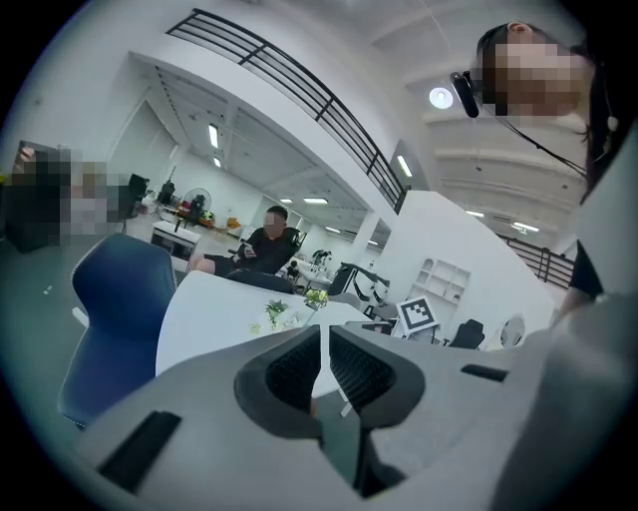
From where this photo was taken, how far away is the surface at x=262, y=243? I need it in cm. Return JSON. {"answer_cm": 129.3}
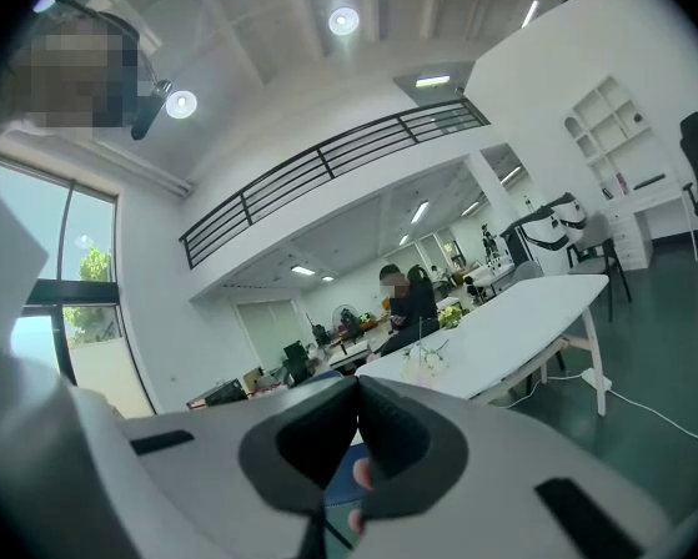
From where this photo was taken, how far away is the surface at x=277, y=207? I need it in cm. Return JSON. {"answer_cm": 281.8}
